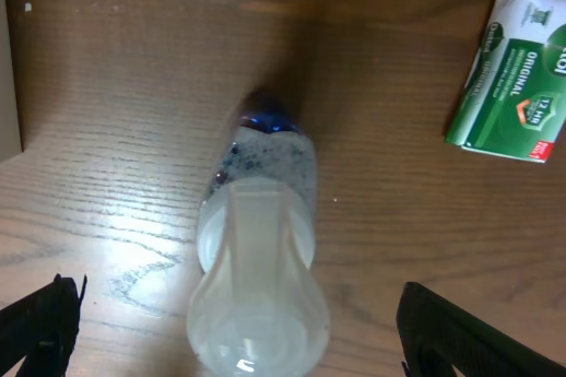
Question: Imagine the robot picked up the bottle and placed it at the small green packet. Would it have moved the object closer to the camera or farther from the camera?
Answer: farther

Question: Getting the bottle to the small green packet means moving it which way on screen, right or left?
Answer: right

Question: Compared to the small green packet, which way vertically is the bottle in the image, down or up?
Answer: down

